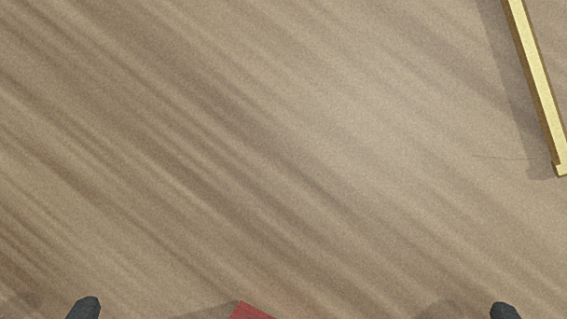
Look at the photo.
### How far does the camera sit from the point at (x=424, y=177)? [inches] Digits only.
5.6

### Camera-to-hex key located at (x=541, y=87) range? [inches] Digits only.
5.0

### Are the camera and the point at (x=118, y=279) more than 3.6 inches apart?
Yes

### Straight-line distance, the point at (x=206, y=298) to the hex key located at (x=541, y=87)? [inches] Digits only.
4.5

